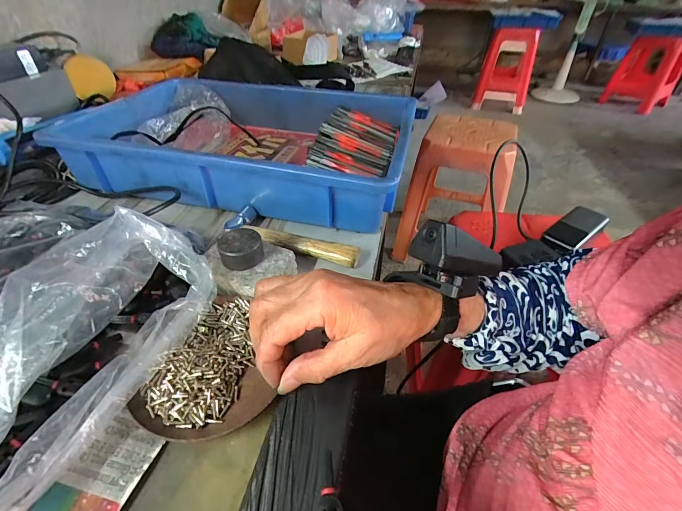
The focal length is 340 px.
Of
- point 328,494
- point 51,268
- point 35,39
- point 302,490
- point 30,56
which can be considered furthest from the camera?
point 35,39

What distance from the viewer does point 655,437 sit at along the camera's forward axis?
0.163 meters

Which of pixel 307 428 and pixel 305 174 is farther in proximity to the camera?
pixel 305 174

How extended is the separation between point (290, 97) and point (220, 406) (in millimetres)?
513

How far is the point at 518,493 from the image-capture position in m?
0.215

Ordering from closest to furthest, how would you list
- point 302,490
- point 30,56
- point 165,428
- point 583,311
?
point 302,490 < point 165,428 < point 583,311 < point 30,56

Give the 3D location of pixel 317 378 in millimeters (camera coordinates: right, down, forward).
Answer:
(-15, 79, 220)

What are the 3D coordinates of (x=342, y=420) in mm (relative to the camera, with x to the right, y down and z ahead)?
(1, 108, 224)

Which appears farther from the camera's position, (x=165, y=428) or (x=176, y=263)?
(x=176, y=263)

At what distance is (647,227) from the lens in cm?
24.8

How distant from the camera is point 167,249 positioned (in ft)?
0.927

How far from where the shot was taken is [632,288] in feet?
0.703

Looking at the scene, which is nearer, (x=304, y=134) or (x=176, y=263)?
(x=176, y=263)

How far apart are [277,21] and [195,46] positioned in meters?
0.584

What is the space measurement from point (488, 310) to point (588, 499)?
126 millimetres

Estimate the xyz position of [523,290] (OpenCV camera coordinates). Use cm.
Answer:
(15.8, 3.0, 29.6)

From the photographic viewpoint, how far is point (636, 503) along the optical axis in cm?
15.7

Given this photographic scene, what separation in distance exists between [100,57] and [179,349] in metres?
0.763

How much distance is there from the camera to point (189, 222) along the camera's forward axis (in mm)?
407

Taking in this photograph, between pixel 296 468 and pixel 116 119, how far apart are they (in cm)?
52.7

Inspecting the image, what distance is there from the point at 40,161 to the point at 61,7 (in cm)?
36.6

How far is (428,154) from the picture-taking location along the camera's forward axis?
3.577 feet

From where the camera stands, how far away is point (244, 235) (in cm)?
30.9
